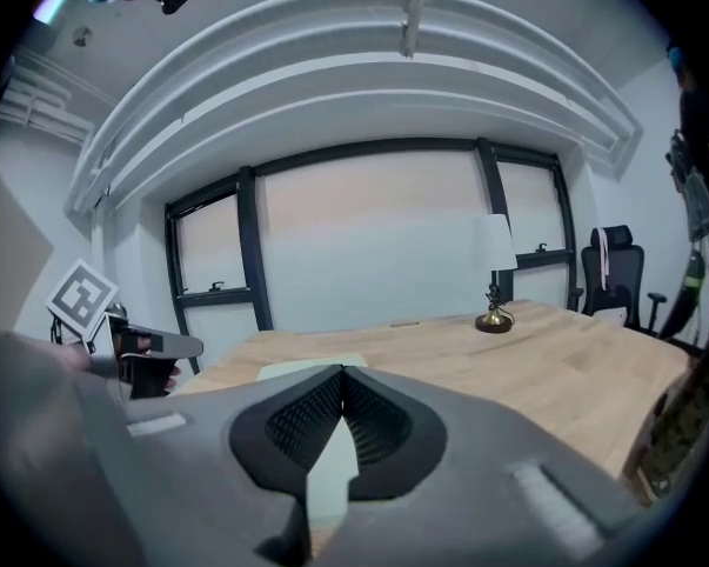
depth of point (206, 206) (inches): 41.4
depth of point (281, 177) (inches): 40.5
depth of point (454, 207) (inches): 38.8
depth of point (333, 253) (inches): 42.0
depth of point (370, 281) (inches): 42.2
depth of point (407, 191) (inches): 39.1
